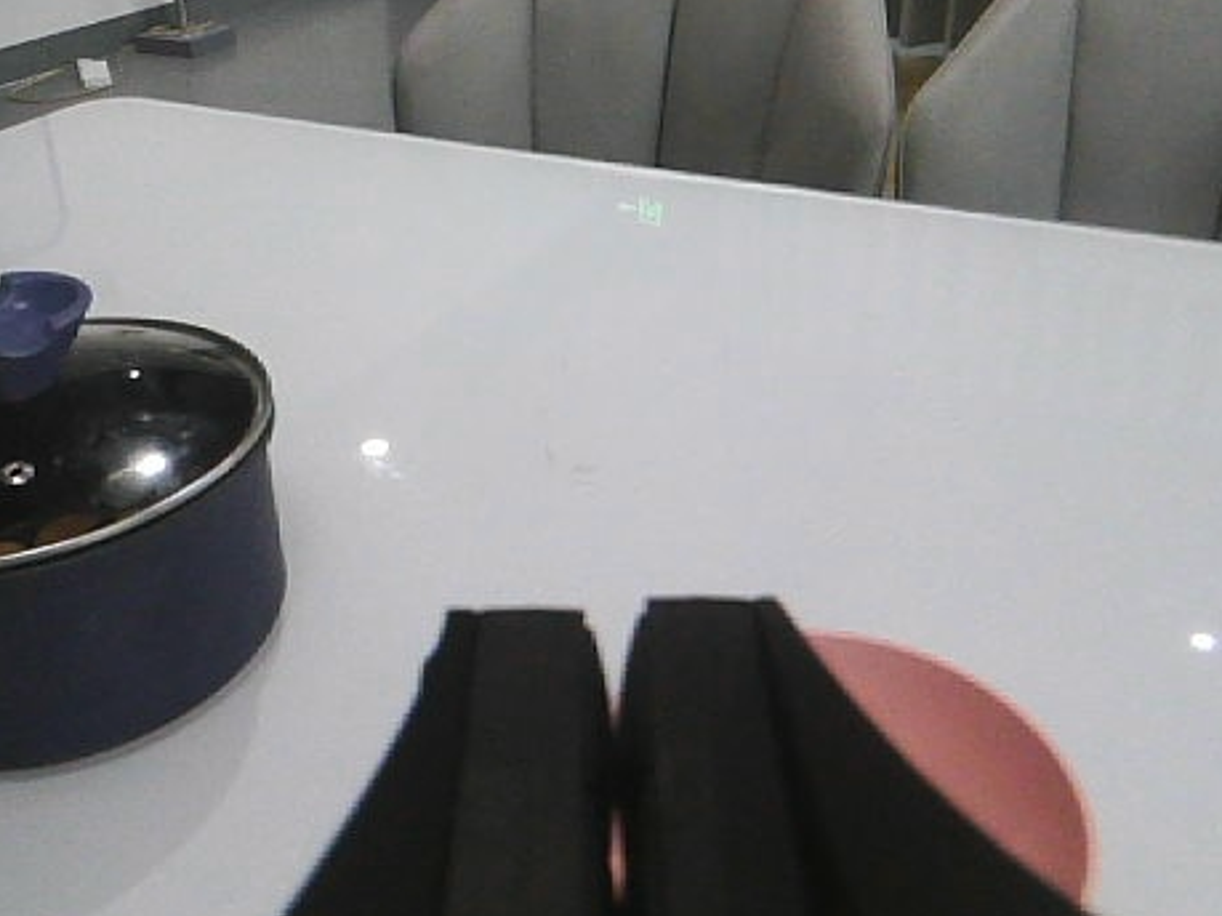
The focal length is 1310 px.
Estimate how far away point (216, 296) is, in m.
0.79
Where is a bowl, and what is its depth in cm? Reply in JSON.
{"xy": [991, 773], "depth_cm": 36.9}
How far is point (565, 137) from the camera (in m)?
1.30
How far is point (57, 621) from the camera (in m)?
0.42
